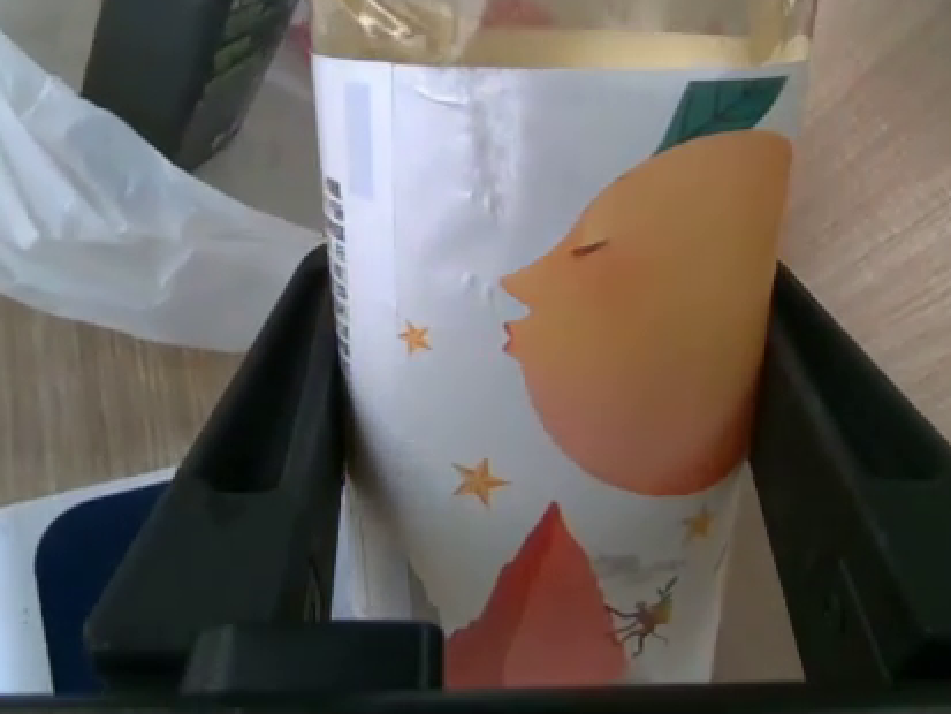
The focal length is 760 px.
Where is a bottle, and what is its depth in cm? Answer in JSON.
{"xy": [565, 26], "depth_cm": 7.9}
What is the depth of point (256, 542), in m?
0.08
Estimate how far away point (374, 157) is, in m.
0.09
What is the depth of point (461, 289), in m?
0.09
